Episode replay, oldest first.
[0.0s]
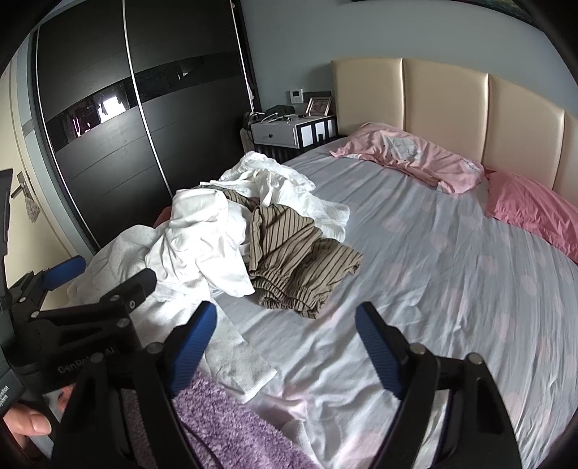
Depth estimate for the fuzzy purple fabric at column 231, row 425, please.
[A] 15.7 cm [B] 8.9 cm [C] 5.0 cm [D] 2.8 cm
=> A
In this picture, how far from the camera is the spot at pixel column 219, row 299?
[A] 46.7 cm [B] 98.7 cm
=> A
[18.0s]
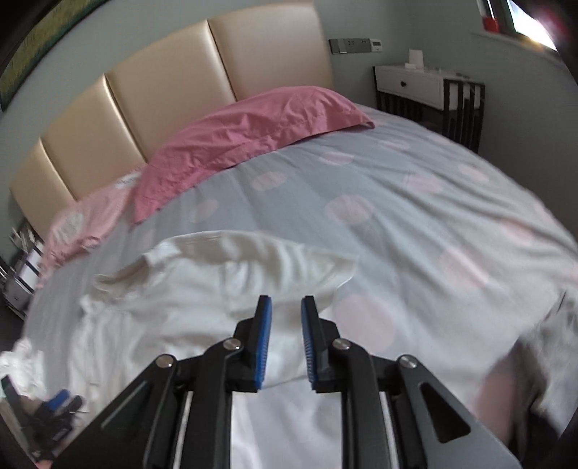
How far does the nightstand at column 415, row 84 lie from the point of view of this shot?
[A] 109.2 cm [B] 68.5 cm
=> B
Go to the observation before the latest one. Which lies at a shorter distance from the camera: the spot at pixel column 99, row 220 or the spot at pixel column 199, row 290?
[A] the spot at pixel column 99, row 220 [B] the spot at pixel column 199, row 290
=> B
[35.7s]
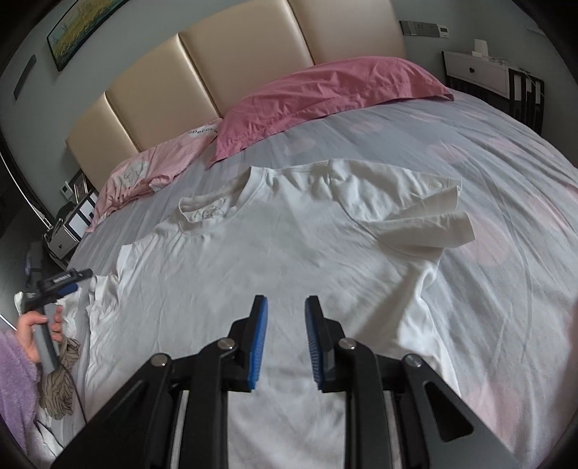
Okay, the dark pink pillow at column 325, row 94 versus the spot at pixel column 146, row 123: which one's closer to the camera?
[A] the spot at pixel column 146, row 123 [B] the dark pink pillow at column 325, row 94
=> B
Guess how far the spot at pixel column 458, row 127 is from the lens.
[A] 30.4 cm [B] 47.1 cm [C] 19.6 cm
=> A
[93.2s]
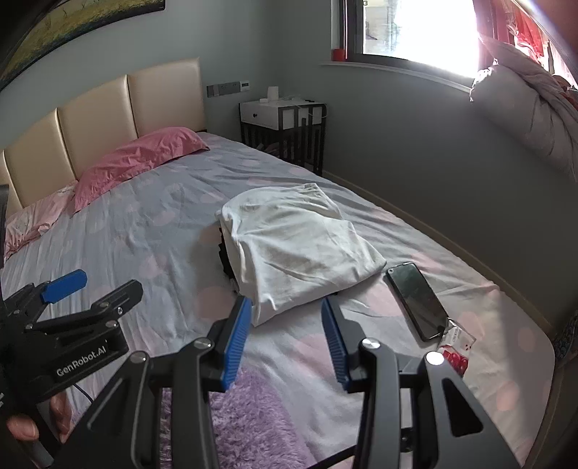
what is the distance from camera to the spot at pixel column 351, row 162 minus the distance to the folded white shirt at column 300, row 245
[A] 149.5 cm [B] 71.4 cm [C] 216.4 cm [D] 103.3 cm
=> D
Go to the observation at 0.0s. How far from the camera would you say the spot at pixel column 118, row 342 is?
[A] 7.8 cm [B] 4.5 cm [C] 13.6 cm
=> A
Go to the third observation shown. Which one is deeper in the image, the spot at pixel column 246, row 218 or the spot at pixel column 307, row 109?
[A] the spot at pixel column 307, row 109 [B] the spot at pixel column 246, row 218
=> A
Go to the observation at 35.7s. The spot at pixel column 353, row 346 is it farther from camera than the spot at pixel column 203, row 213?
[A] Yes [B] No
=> B
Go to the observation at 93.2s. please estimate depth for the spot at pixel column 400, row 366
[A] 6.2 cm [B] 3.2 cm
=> A
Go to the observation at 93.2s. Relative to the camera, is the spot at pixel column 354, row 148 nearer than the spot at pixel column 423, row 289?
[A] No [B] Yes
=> A
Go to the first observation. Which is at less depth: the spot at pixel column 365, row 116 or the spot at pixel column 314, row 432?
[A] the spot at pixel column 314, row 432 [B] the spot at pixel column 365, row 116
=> A
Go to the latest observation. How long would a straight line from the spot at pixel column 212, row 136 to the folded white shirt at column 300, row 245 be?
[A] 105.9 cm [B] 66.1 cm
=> A
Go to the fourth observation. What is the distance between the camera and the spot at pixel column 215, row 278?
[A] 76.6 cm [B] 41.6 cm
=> B
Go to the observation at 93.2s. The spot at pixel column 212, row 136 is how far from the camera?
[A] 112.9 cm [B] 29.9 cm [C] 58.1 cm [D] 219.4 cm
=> A
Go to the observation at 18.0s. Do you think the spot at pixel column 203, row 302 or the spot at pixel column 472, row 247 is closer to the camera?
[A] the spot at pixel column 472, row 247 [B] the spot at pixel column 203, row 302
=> A
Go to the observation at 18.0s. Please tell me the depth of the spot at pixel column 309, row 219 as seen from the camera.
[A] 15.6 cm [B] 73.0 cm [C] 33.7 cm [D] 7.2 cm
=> C
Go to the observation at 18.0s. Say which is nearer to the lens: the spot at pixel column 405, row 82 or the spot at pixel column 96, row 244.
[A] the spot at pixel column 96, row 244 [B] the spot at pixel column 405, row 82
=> A
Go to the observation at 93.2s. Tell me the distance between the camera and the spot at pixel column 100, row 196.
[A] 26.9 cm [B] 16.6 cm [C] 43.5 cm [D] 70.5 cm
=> D
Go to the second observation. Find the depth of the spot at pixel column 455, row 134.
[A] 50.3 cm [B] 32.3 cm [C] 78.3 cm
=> C
